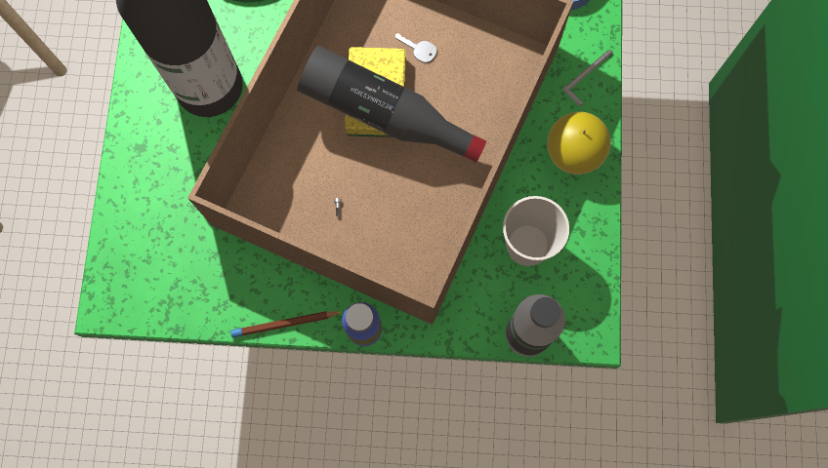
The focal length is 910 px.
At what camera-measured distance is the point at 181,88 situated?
42.36 inches

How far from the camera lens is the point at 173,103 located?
1.168 meters

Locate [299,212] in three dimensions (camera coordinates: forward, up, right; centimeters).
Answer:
(112.8, 2.7, -14.2)

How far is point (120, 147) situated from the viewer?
1.154 m

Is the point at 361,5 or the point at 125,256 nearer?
the point at 125,256

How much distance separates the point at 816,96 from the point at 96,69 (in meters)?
1.491

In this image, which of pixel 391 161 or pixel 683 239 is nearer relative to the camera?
pixel 391 161

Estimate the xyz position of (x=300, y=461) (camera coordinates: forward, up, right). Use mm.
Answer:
(1833, -459, -229)

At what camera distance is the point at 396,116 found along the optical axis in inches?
42.04

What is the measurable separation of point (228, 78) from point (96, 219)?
0.243 meters

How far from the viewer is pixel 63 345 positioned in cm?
189.5

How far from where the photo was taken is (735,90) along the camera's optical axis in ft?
6.025

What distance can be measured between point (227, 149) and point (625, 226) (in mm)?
1120

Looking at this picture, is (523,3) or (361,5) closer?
(523,3)

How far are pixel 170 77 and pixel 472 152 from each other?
36.3cm

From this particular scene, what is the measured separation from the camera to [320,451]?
6.028 ft

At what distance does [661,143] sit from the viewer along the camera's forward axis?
78.45 inches
